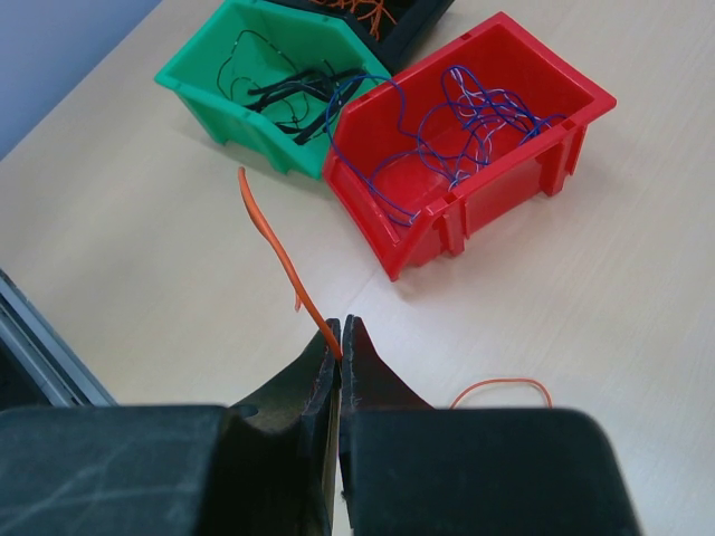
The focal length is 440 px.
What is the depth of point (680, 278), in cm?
29.4
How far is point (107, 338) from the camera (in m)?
0.394
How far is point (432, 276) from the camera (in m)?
0.340
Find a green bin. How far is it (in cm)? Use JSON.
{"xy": [298, 39], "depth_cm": 41.2}
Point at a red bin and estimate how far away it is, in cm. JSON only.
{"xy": [505, 56], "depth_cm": 33.0}
